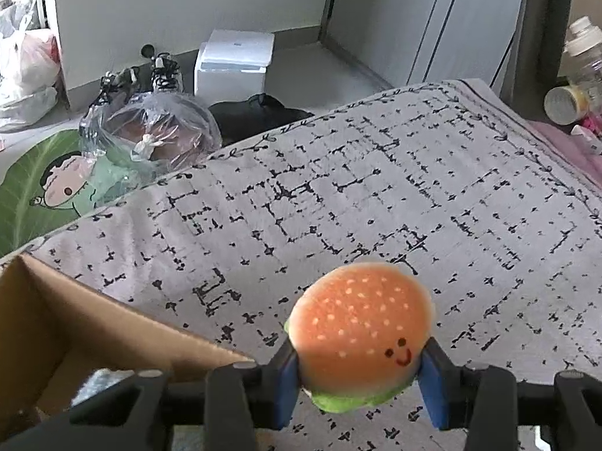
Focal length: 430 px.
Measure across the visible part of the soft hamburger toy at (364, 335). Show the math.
Real size ~ 4.7 cm
Edge pixels: (343, 266), (384, 401)
Size in pixels = sqrt((384 - 343)**2 + (401 - 266)**2) = 141 px
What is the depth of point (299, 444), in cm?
23.9
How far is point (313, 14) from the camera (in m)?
1.353
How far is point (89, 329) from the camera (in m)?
0.202
